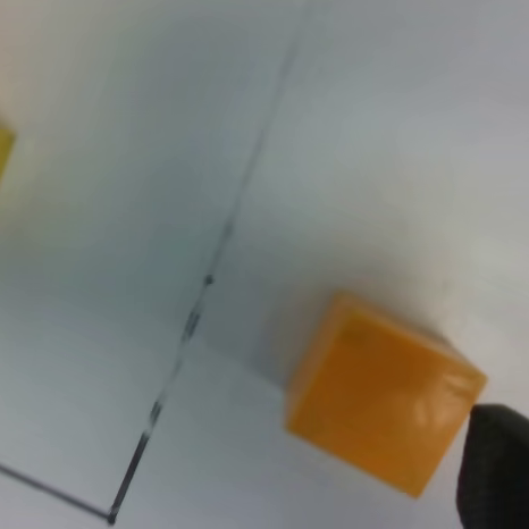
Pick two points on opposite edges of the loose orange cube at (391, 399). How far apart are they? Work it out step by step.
Physical span ≈ 5.1 cm
Endpoints: (305, 354), (455, 434)
Span in the image = √((455 - 305)² + (434 - 354)²) = 170 px
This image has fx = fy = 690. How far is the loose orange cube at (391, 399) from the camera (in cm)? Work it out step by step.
Depth = focal length · physical span / span in the image = 690 · 5.1 / 170 = 20.7 cm
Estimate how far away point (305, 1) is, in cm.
22.5
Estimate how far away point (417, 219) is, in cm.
22.7
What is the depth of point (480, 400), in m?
0.23
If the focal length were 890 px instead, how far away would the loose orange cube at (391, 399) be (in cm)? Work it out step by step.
Depth = focal length · physical span / span in the image = 890 · 5.1 / 170 = 26.7 cm
